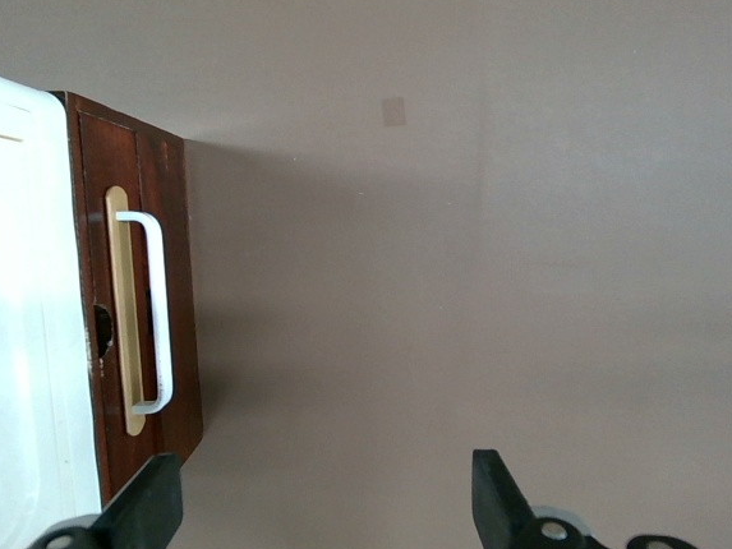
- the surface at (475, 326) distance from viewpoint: 21.6 inches
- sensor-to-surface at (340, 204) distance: 21.1 inches
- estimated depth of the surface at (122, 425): 15.7 inches
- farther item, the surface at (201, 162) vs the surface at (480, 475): the surface at (201, 162)
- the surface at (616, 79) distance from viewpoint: 20.1 inches
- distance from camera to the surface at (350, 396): 22.2 inches
